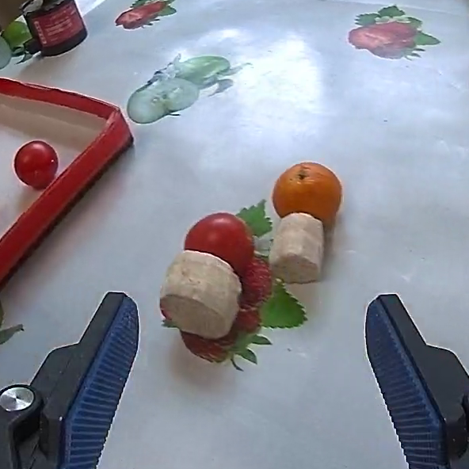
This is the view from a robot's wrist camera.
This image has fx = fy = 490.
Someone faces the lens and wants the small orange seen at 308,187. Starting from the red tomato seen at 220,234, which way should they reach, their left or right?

left

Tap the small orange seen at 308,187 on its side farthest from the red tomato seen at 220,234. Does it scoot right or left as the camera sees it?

left

